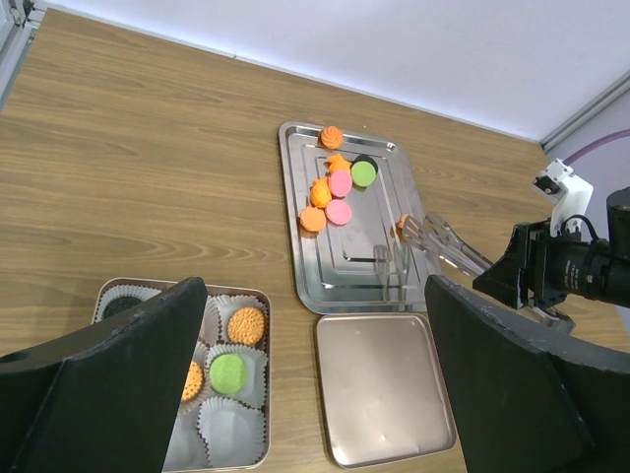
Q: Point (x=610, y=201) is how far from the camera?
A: 0.352 metres
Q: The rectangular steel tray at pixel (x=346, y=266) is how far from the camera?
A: 0.572 metres
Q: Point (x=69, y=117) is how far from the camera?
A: 0.516 metres
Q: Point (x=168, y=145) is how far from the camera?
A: 0.556 metres
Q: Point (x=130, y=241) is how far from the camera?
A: 0.467 metres
